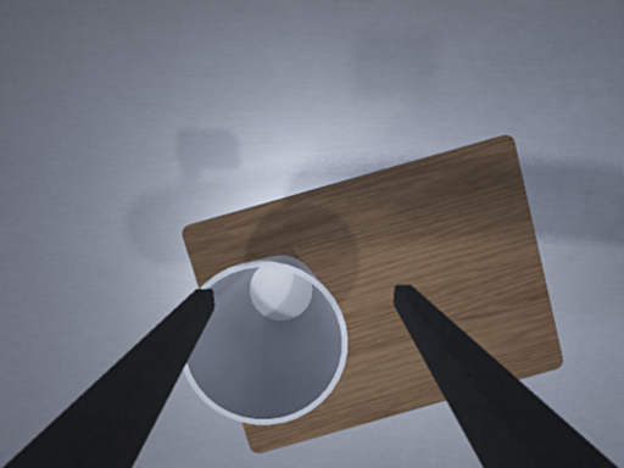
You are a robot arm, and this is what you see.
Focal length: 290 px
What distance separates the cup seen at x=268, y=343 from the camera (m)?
around 0.228 meters
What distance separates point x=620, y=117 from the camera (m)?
around 0.264 meters
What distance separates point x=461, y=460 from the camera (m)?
around 0.285 meters
